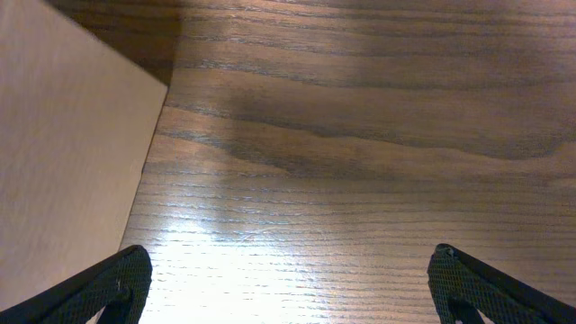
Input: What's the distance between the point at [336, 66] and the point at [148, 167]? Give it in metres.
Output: 0.109 m.
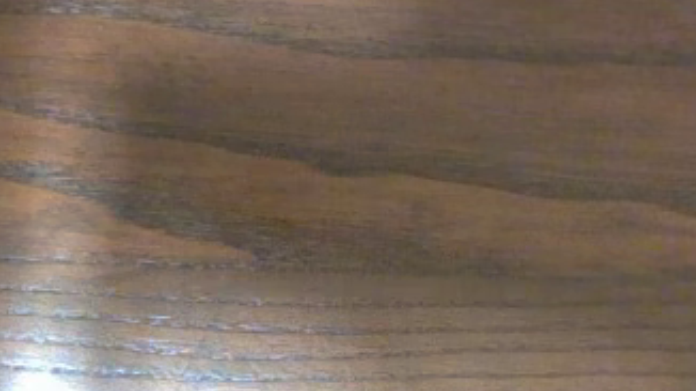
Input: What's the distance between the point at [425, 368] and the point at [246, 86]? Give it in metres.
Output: 0.073 m.
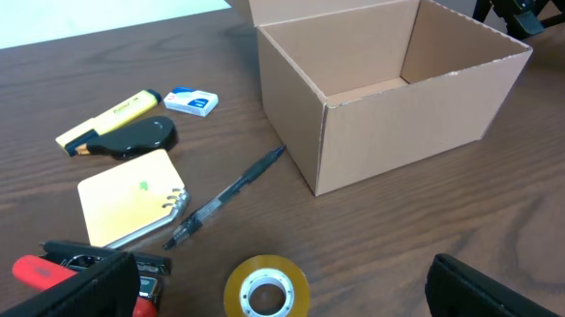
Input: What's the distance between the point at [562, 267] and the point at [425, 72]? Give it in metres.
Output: 0.226 m.
